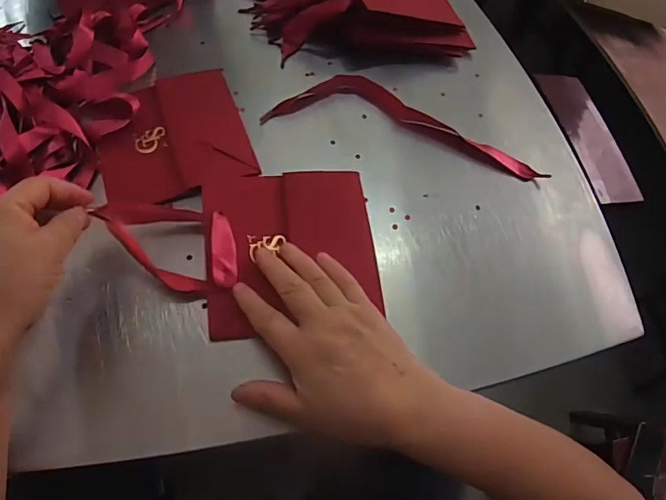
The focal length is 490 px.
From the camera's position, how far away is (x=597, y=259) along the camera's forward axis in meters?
0.437

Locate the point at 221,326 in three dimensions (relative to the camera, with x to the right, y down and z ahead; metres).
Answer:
(-0.085, 0.058, 0.360)

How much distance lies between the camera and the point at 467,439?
0.986 feet

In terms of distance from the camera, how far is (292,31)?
48.8 centimetres

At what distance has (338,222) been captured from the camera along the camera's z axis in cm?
41.5

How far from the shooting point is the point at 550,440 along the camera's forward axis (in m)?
0.306

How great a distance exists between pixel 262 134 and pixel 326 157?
0.211 feet

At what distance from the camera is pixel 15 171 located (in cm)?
37.5

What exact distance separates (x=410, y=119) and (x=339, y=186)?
110mm

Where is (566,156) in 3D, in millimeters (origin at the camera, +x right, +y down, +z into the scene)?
(266, -109, 493)

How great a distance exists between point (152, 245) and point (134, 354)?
0.303 feet

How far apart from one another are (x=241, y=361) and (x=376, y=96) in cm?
28.8

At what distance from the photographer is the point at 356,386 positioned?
306 millimetres

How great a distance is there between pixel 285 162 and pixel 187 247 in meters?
0.117

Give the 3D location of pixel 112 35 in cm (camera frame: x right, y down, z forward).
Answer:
(-23.0, -24.8, 46.1)

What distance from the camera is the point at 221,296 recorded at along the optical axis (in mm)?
368

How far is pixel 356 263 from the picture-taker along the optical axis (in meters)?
0.400
